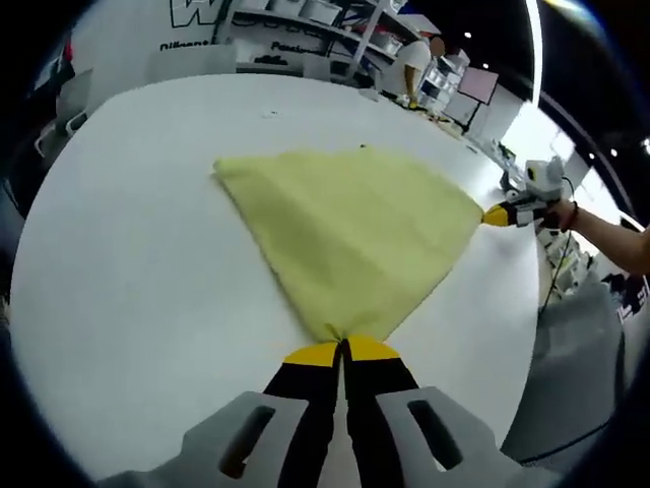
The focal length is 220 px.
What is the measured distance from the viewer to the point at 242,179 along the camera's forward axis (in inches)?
7.54

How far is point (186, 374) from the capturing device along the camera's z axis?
0.283 feet

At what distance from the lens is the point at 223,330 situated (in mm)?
112

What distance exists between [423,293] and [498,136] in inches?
227.82

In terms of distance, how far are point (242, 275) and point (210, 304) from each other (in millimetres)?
31

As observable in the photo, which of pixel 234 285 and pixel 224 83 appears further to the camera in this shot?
pixel 224 83

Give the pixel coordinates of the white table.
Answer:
(131,254)

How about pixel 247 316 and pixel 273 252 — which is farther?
pixel 273 252

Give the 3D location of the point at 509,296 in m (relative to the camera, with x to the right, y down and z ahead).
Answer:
(0.261, 0.077, 0.225)

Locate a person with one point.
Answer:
(415,63)

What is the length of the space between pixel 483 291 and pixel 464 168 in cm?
54.4

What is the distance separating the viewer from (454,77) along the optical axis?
2969 mm

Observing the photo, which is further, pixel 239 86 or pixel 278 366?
pixel 239 86

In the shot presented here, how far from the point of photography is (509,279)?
0.835 feet

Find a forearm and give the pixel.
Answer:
[619, 239]

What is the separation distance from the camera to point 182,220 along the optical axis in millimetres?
150

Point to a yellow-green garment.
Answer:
[350,229]

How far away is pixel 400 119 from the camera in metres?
0.722

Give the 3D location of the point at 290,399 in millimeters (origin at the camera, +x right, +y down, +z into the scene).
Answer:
(-13, 51, 57)

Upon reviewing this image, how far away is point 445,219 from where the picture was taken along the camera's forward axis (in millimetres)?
272

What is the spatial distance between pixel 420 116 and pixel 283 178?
1312 mm
